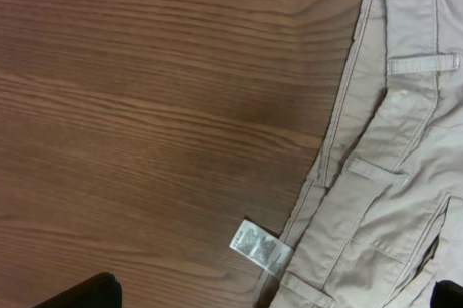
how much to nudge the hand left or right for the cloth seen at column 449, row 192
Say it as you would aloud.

fifteen centimetres right

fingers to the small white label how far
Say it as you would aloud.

twenty-four centimetres

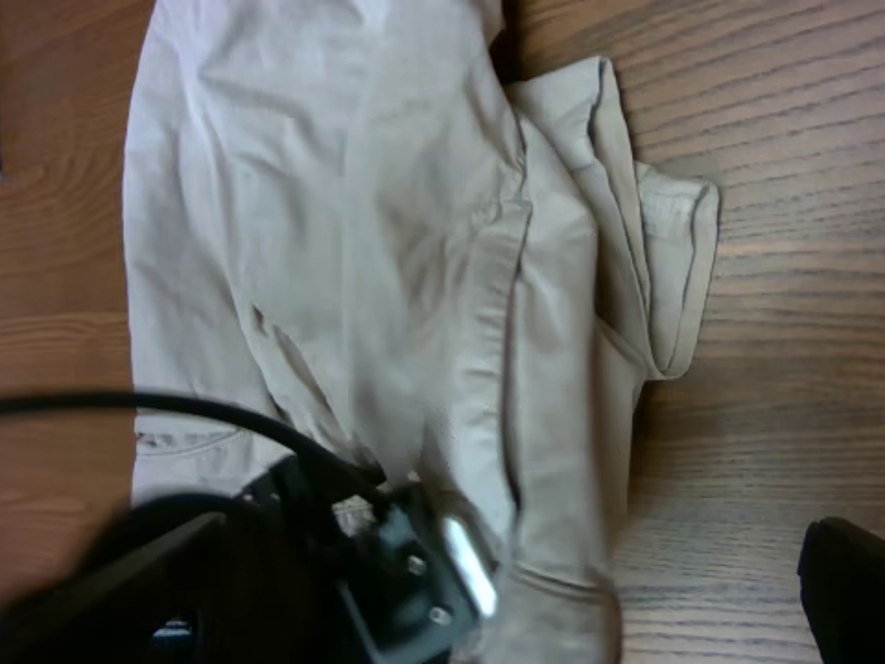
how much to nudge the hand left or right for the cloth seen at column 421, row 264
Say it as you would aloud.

five centimetres left

